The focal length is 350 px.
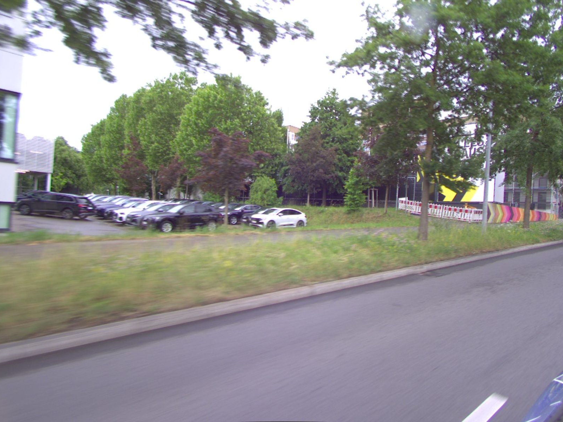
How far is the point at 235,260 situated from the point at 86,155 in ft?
251

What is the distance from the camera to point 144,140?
50.5 metres

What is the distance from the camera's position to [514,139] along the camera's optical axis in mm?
17232

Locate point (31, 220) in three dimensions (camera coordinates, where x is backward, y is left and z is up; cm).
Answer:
(-2105, 1497, -56)

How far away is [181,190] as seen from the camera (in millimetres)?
63096

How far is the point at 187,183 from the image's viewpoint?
16.2m

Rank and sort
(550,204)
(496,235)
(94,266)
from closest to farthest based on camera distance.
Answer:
(94,266), (496,235), (550,204)

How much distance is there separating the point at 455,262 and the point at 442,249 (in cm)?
82

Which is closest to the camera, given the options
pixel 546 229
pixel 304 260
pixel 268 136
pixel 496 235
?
pixel 304 260

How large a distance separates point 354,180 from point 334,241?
1755 centimetres

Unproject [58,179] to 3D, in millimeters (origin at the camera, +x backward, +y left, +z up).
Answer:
(-79049, 50188, 6732)

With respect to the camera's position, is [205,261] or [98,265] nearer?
[98,265]

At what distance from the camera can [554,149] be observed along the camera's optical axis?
17517 mm

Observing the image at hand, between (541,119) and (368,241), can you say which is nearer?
(368,241)

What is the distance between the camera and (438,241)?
10.9 m

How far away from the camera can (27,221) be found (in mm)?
20892

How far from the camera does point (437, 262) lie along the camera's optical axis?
29.4 feet

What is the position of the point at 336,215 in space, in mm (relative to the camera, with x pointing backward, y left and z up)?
(-27673, -4355, -294)

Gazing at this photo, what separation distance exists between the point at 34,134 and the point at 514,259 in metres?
57.1

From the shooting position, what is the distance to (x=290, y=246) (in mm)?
9342

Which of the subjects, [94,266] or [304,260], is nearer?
[94,266]

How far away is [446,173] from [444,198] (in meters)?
23.6

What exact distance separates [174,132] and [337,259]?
4555 cm
